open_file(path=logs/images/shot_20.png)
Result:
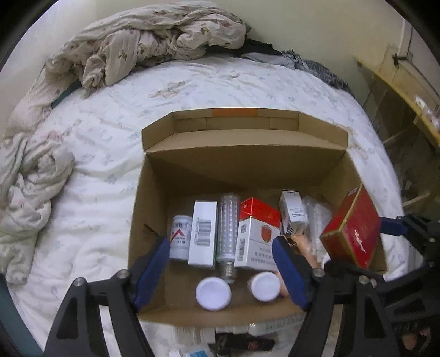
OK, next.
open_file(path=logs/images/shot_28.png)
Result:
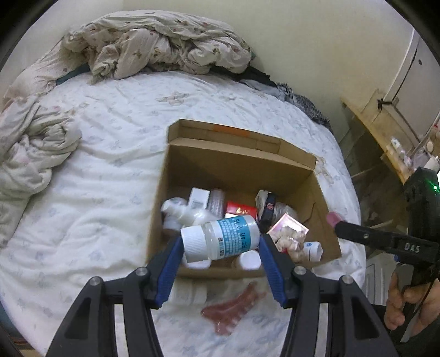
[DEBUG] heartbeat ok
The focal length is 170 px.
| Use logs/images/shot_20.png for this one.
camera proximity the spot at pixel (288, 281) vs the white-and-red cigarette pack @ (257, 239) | spot at pixel (288, 281) |
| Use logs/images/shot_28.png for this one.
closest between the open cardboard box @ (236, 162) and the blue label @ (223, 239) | blue label |
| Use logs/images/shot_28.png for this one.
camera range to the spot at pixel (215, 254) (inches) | 4 |
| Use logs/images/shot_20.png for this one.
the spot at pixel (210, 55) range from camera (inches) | 27 |
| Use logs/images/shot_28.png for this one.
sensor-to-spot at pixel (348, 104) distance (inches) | 26 |
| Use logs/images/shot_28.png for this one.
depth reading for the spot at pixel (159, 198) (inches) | 8 |
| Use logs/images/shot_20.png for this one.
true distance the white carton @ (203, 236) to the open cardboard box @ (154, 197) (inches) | 3 |
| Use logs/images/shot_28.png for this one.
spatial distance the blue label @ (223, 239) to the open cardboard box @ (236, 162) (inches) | 8 |
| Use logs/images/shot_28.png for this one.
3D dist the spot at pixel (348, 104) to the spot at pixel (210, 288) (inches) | 42 |
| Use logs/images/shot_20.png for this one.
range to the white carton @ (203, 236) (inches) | 7 |
